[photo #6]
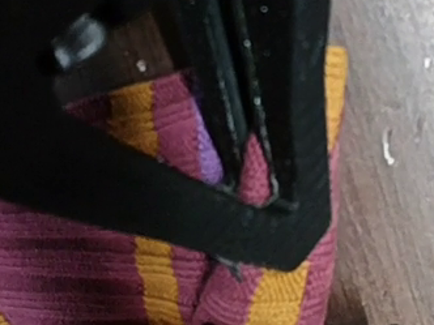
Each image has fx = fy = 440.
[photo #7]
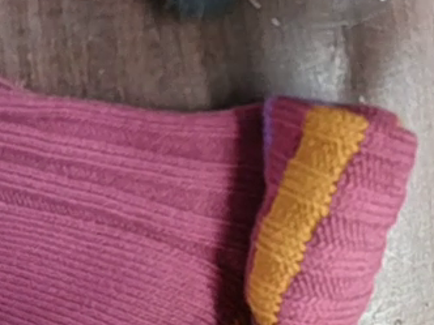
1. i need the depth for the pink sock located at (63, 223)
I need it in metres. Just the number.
0.090
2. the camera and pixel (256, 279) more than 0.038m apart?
yes
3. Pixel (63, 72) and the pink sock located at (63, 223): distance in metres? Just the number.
0.034
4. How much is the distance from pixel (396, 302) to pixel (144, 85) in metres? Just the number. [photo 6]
0.080
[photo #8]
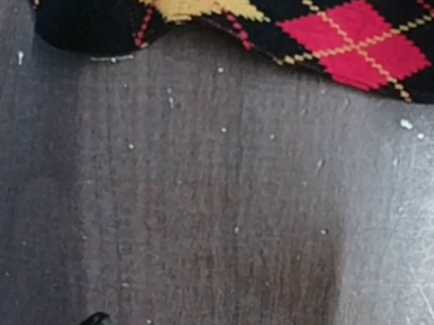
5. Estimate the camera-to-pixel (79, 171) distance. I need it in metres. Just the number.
0.171
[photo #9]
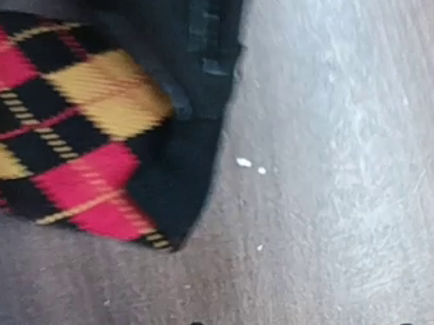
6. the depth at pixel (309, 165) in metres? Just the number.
0.163
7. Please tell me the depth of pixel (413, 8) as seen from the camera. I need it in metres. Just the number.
0.166
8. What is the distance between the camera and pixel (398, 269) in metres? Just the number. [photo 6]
0.099
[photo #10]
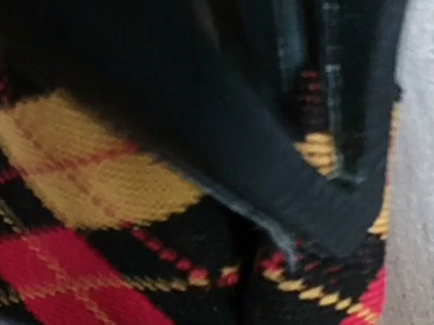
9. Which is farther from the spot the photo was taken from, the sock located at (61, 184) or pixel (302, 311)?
sock located at (61, 184)
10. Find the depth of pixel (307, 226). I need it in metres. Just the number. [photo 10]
0.064
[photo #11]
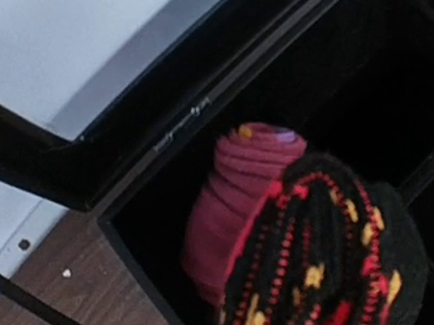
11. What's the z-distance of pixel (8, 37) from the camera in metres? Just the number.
0.141
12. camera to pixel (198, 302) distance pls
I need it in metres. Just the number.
0.186
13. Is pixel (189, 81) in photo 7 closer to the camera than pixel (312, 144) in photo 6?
no
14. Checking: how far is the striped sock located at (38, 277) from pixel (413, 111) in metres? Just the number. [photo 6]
0.101
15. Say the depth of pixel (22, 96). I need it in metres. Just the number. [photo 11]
0.159
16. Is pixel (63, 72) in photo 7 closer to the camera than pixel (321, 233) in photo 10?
no
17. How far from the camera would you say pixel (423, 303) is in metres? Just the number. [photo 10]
0.099
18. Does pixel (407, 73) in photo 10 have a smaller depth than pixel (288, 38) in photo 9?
yes
